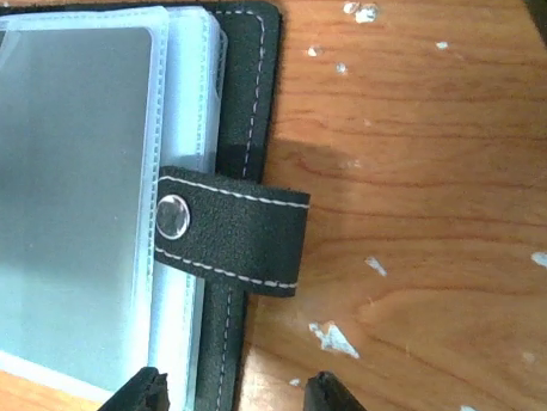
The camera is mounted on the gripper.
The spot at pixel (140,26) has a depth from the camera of 4.0 inches.
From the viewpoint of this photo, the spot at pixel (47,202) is 4.4 inches away.
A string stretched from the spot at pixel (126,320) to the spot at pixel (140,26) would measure 2.6 inches.
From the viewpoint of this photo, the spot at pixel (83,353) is 4.4 inches away.
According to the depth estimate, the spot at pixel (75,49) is 4.3 inches from the camera.
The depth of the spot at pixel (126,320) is 4.2 inches.
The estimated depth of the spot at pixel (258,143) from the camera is 4.2 inches.
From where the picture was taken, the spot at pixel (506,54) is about 3.8 inches away.
